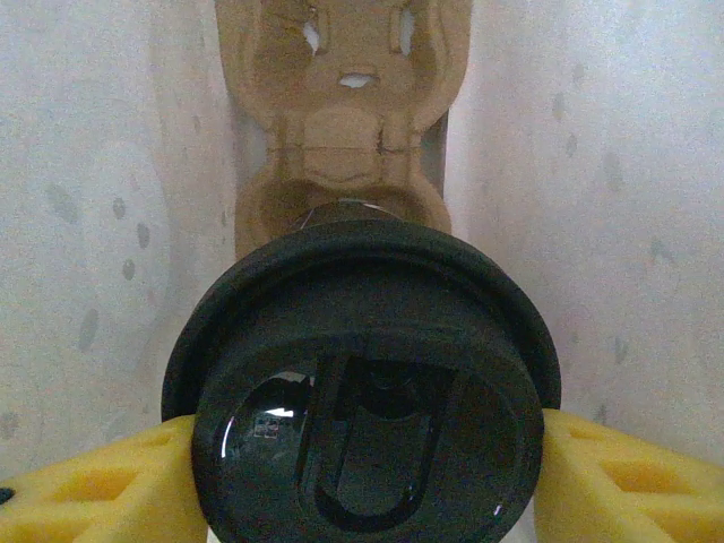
The takeout coffee seen at (368, 396) — depth (mm)? Roughly is fine. Tell me briefly. Its depth is about 77 millimeters.
How far away does the surface at (407, 311) sit from the point where this was shot (mm)? Roughly is fine. Tell me briefly. It's 75 millimeters away.
Which of the two, the surface at (267, 197) or the surface at (421, 281), is further from the camera? Tell me briefly. The surface at (267, 197) is the farther one.
